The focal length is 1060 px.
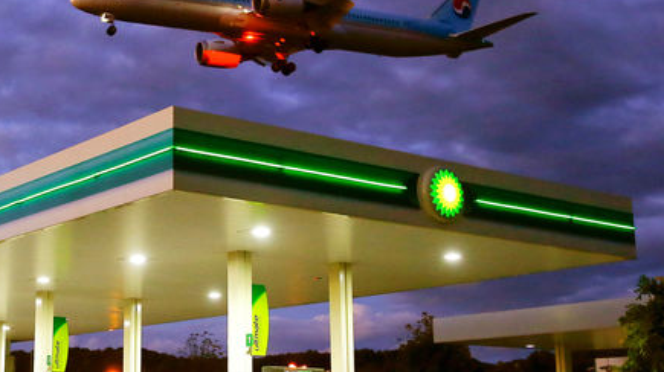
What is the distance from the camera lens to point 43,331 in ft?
66.4

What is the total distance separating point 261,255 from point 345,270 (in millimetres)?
1488

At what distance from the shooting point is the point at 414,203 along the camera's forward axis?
46.3ft

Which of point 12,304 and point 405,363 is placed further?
point 405,363

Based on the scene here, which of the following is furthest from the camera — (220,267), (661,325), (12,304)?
(12,304)

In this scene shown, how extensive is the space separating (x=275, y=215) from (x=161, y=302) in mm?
10140

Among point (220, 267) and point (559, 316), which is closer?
point (220, 267)

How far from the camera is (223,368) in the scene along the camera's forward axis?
77.1 m

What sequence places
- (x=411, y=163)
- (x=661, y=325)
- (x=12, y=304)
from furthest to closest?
(x=12, y=304) → (x=411, y=163) → (x=661, y=325)

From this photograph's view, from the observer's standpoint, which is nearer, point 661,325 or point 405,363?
point 661,325

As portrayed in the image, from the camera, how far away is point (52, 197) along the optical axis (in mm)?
13637

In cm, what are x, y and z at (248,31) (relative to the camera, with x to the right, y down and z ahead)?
(-169, -312, 2135)

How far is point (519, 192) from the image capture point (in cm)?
1545

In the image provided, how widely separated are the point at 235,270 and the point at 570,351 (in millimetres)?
14439

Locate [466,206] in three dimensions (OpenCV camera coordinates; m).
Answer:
(1.81, 0.28, 14.63)

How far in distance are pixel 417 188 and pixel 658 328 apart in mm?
3767

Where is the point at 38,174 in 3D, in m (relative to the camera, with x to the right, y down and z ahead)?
(-3.92, -0.16, 13.92)

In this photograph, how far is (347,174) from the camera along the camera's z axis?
43.9ft

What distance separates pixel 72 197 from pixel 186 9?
854 cm

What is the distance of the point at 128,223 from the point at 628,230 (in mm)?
7928

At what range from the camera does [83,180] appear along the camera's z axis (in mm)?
13055

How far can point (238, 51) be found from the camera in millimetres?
21232

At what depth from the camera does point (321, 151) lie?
518 inches
